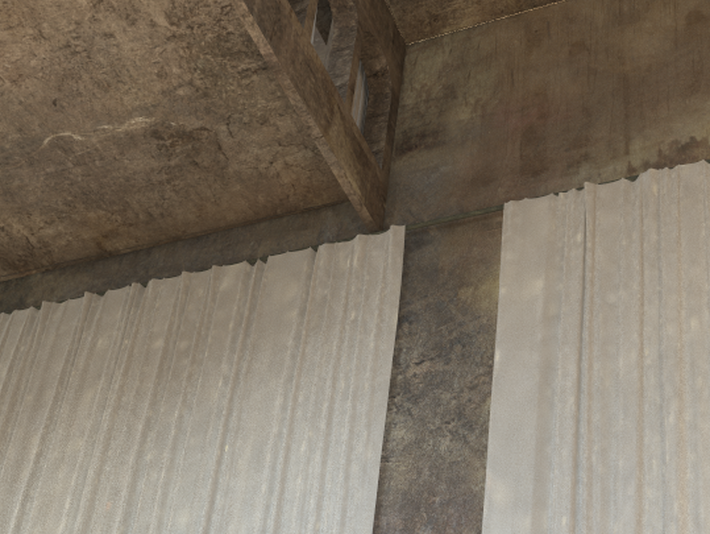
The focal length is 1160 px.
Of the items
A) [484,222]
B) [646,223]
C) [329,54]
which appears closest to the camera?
[646,223]

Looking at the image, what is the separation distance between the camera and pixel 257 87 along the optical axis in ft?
36.3

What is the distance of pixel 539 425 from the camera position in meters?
9.07

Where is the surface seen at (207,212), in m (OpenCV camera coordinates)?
(-1.53, -0.54, 12.43)

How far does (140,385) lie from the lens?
11337 mm

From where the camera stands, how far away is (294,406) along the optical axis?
10.3 m

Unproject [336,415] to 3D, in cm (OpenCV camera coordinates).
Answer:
(-16, 129, 1005)

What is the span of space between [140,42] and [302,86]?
157 cm

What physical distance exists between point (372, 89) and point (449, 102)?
88 cm

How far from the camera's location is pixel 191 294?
11.9 m

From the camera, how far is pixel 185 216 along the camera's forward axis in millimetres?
12512

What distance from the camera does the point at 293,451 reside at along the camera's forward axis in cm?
1001

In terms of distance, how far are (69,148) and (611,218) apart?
5.40 metres

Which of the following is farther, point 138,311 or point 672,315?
point 138,311

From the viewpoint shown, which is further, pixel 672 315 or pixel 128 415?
pixel 128 415

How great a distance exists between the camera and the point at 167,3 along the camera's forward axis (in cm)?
1049

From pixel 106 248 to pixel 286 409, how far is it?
12.2ft

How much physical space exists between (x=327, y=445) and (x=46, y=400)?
3478mm

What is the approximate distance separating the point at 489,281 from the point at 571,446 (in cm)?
220

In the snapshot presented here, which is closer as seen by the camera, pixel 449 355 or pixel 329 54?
pixel 449 355

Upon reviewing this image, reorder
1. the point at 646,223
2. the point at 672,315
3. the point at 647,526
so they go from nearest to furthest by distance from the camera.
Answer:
the point at 647,526 < the point at 672,315 < the point at 646,223

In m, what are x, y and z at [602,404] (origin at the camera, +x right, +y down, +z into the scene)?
(1.94, 1.06, 8.97)

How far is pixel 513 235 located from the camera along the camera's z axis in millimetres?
10534
